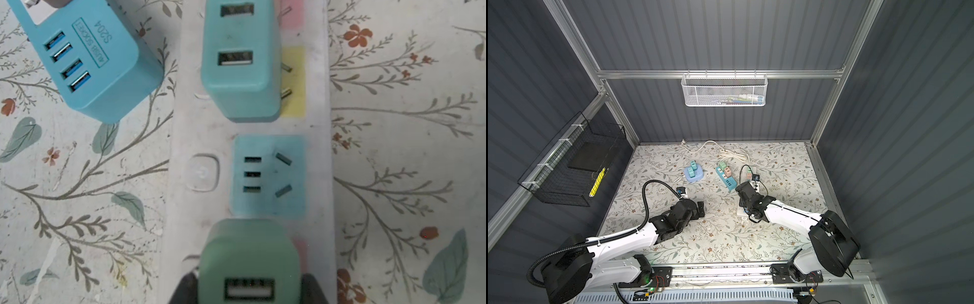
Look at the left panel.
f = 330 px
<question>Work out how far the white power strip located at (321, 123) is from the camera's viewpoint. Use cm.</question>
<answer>I'd say 15.0 cm.</answer>
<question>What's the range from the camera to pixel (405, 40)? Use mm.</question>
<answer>Estimated at 176 mm.</answer>
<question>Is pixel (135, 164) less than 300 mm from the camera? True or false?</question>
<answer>true</answer>
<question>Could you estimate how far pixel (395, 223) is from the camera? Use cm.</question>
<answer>It's roughly 16.7 cm from the lens.</answer>
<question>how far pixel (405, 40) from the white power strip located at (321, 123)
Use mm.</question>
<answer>About 76 mm.</answer>
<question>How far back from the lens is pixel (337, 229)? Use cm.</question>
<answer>Maybe 17.2 cm.</answer>
